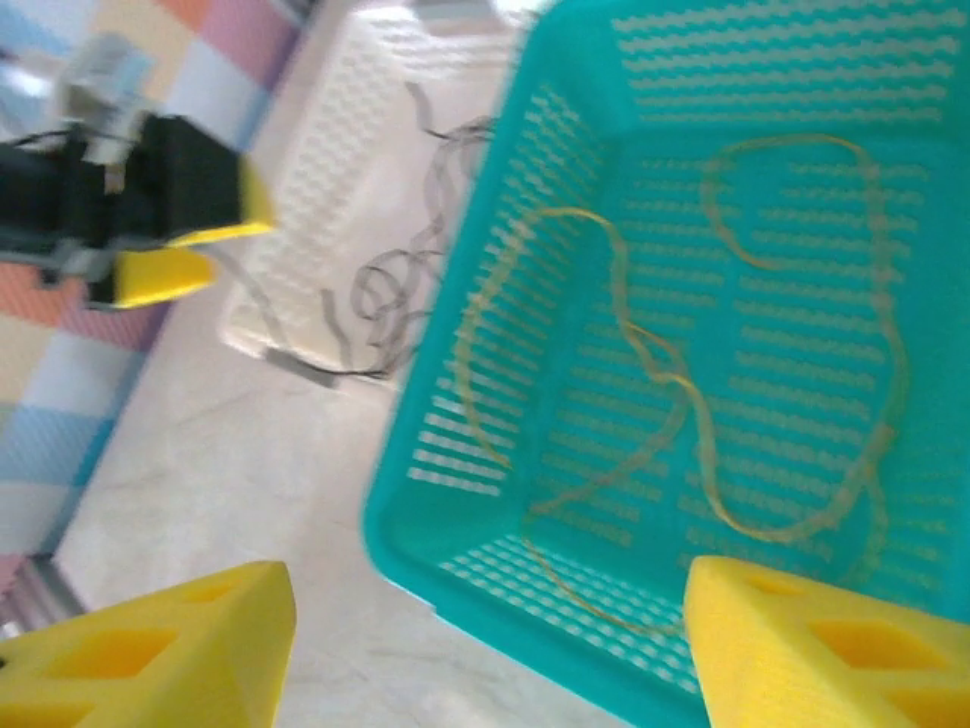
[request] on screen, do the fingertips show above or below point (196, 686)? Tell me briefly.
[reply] The fingertips appear above point (196, 686) in the 2D image.
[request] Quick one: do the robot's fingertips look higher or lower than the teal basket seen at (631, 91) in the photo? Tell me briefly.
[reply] The robot's fingertips are lower in the photo.
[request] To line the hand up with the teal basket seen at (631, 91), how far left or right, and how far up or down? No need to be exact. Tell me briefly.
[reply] Just 95 millimetres to the right and 63 millimetres up.
